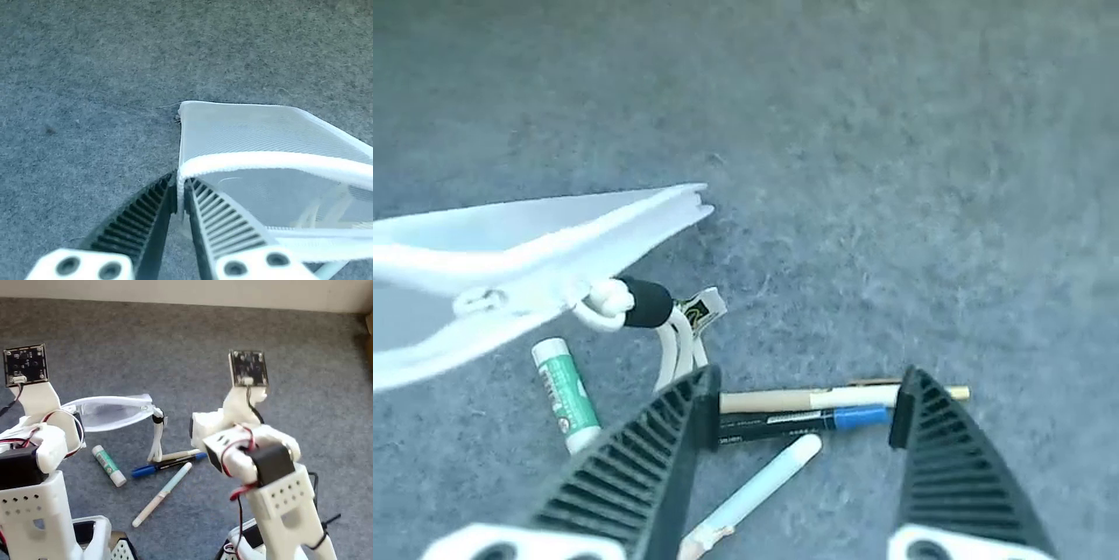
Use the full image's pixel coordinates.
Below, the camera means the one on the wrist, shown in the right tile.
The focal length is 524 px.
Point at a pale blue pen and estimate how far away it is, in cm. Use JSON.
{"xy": [759, 489], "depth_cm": 26.3}
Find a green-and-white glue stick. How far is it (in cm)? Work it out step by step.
Location: (564, 395)
Edges: (551, 399), (584, 387)
Span in pixels = √((584 - 551)² + (399 - 387)²) = 35 px
Actual span ≈ 1.9 cm
Depth = focal length · actual span / span in pixels = 524 · 1.9 / 35 = 28.4 cm
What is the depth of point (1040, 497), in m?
0.24
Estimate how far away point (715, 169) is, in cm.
33.0
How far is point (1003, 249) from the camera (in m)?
0.27
